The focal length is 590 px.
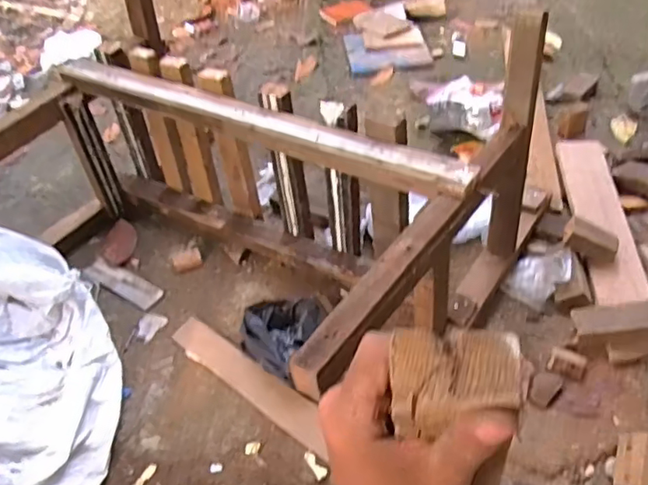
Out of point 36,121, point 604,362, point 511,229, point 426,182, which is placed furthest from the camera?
point 36,121

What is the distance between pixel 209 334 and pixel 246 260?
0.676 feet

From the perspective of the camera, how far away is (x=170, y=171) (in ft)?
4.634

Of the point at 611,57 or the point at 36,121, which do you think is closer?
the point at 36,121

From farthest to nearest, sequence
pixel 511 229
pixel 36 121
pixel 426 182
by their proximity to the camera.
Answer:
1. pixel 36 121
2. pixel 511 229
3. pixel 426 182

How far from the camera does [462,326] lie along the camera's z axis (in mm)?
1058

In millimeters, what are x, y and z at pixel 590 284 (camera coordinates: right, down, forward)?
(502, 80, 1102)

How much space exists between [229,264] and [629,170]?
923 millimetres

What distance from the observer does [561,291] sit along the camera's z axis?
1.093 metres

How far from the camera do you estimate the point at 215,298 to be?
1223mm

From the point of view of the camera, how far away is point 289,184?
1173 millimetres

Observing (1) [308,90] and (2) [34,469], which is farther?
(1) [308,90]

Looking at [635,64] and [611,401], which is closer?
[611,401]

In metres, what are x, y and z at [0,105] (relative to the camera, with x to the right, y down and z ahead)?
(-1.036, -0.434, 1.944)

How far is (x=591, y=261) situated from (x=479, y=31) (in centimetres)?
106.7

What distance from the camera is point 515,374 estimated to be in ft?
0.772

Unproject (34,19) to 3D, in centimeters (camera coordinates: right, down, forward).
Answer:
(-120.5, -92.4, 255.7)

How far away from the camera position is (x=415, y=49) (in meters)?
1.892

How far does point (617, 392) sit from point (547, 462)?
18.2 cm

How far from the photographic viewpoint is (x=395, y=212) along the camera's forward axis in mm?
1041

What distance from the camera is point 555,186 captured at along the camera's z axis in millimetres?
1347

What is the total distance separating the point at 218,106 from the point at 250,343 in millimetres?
433

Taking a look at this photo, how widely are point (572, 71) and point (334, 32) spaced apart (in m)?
0.796
